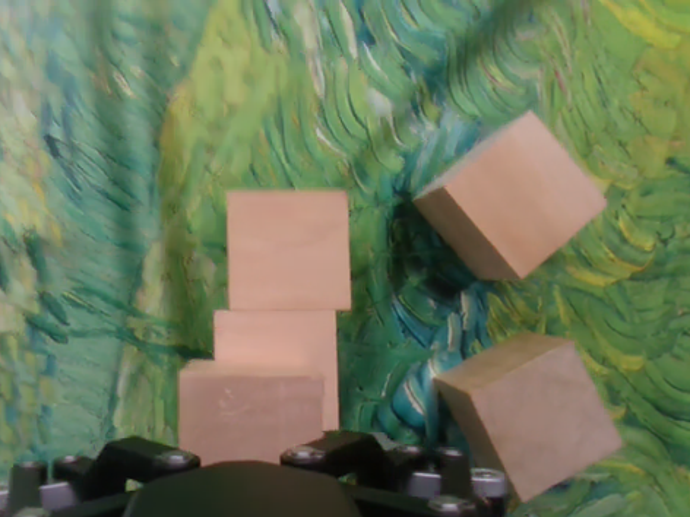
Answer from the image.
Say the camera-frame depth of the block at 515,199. 13 in
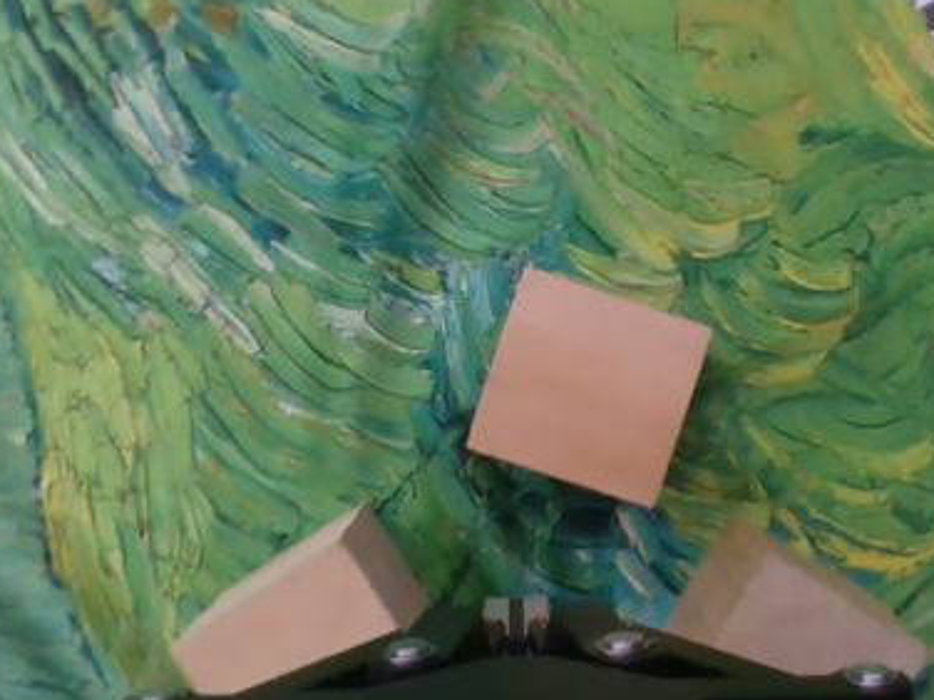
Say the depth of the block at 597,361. 13 in
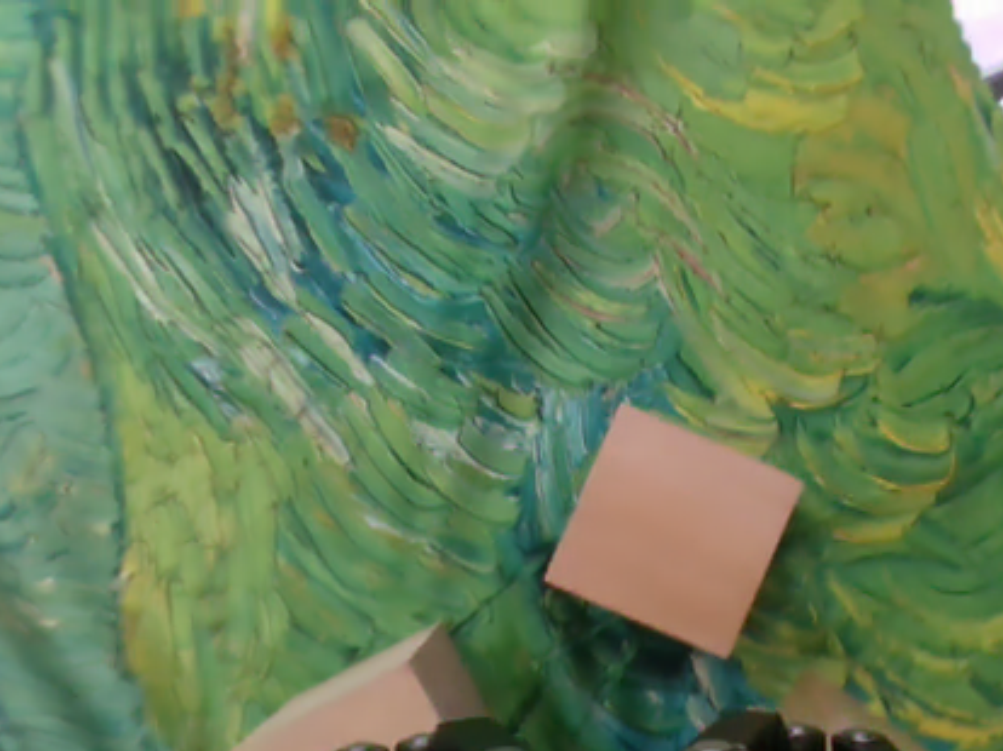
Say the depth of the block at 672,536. 13 in
